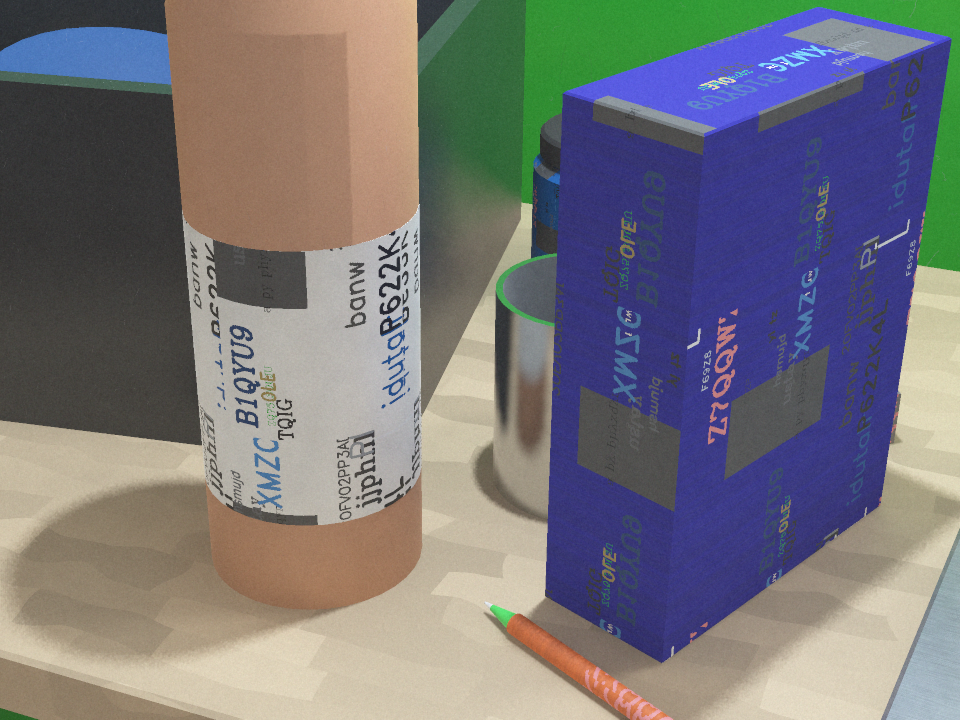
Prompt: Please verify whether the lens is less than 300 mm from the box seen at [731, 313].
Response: nope

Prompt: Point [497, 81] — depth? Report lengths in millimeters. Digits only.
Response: 854

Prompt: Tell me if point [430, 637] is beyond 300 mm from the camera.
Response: yep

